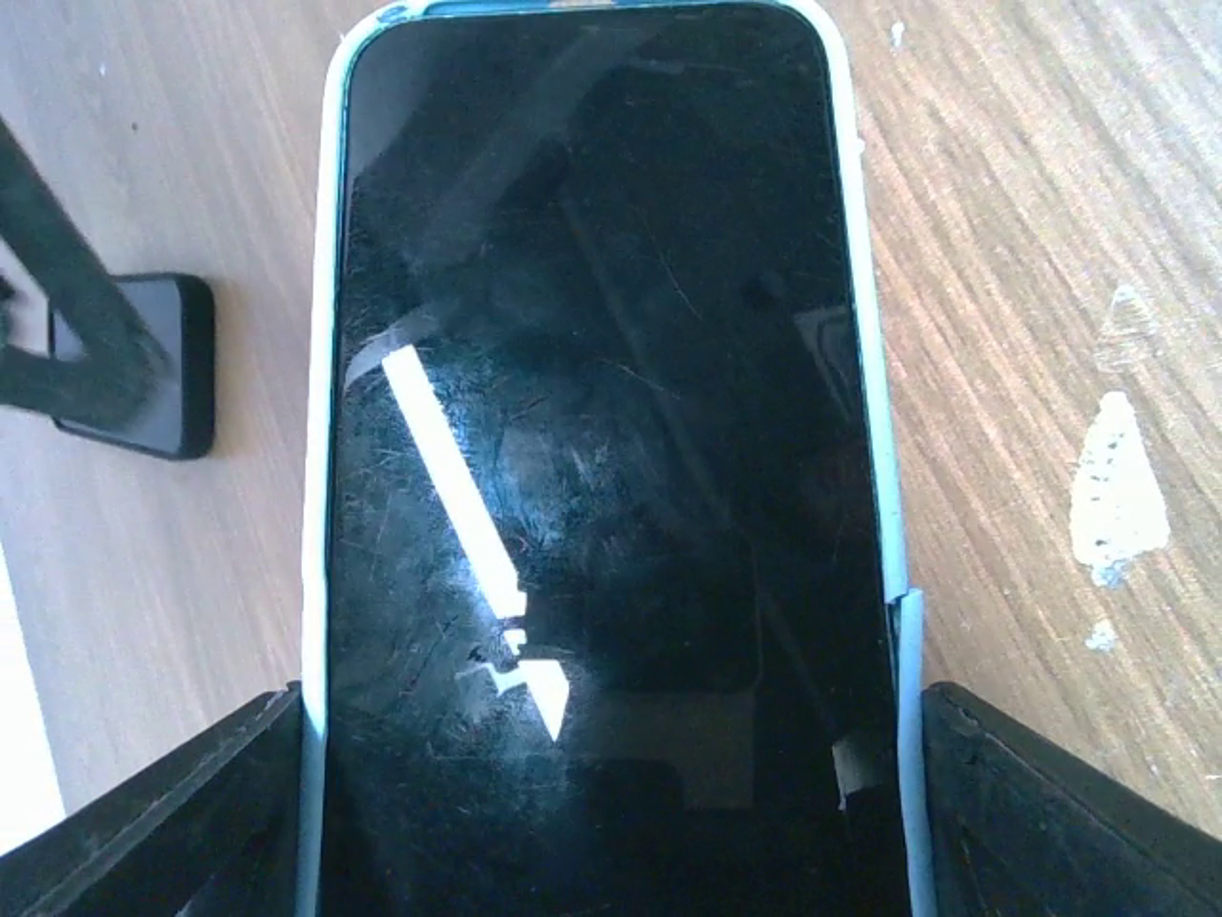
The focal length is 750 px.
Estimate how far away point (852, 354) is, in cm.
9.7
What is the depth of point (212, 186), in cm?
29.1
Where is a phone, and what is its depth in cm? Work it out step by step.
Location: (608, 581)
Edges: (310, 458), (894, 458)
Apparent size = 894 - 310 = 584 px
Physical size: about 7.5 cm
Distance from the camera = focal length * physical size / apparent size = 750 * 7.5 / 584 = 9.6 cm
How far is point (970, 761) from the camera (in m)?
0.072
